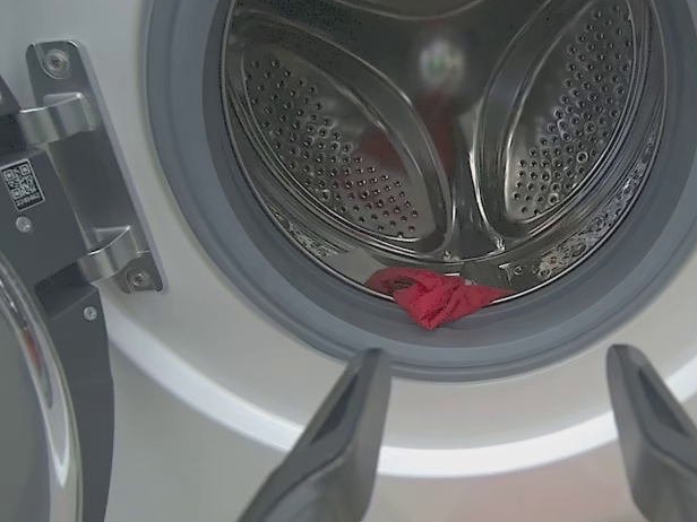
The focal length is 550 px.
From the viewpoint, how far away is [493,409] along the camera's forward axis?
38.6 centimetres

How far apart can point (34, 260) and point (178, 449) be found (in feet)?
0.655

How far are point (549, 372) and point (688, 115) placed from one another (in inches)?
7.53

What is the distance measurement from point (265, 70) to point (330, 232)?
4.17 inches

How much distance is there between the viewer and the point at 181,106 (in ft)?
1.071

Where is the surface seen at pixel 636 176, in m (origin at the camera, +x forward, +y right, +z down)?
(0.340, 0.189, -0.058)

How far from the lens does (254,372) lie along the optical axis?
39.1 cm

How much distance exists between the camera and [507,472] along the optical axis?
388 mm

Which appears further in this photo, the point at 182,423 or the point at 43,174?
the point at 182,423

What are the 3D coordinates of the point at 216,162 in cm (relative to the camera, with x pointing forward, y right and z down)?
(34.3, -7.1, -5.5)

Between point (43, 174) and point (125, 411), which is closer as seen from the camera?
point (43, 174)

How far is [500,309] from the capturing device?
1.230 ft

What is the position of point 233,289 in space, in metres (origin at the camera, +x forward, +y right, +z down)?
(0.373, -0.069, 0.019)

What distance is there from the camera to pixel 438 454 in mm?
395

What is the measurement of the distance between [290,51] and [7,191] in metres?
0.166

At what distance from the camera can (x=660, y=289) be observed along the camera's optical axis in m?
0.327

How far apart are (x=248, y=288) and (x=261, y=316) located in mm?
23

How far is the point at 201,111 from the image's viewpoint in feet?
1.073

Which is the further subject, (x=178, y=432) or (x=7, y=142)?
(x=178, y=432)

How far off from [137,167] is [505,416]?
0.282m

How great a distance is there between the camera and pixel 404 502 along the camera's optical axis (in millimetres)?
423
